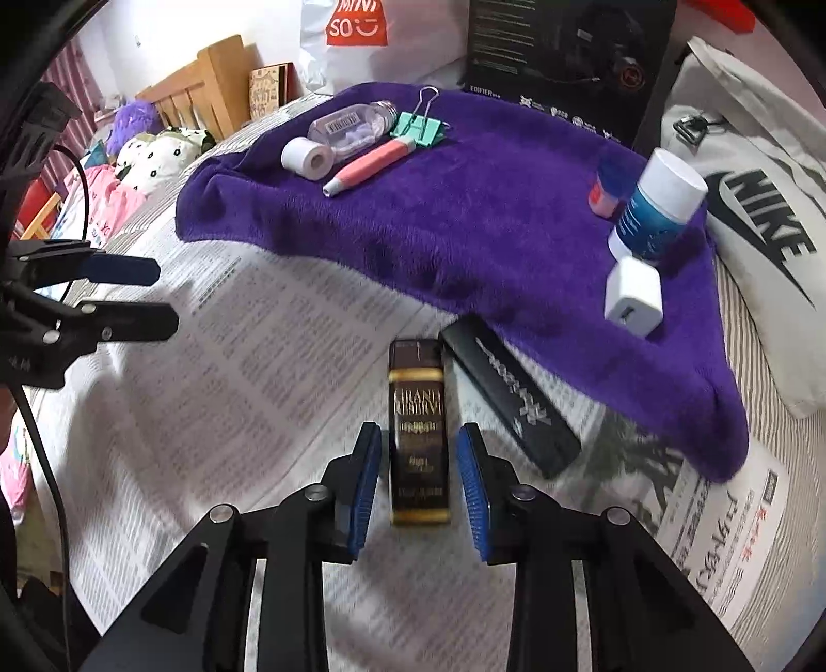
- Drawing a vertical divider line midway between the upright white-capped blue bottle at (656,210) and the dark brown lighter at (418,429), which side of it is the dark brown lighter at (418,429) on, right or left?
(1) left
(2) right
- (1)
- With scissors working down from the picture's top, which of the white charger plug or the dark brown lighter at (418,429) do they reach first?
(1) the dark brown lighter
(2) the white charger plug
- (2)
- With the camera turned upside down around its lens axis, which side of the black lighter at (509,396) would the white charger plug be on, right or left?
(1) right
(2) left
- (2)
- If this photo is mirrored horizontally, which side of the dark brown lighter at (418,429) will the white charger plug be on, right or left?
(1) left
(2) right
- (1)
- If x increases rightward in the image, is the image x of the black lighter at (509,396) minus the image x of the upright white-capped blue bottle at (656,210) negative or positive?
(1) negative
(2) positive
- (1)
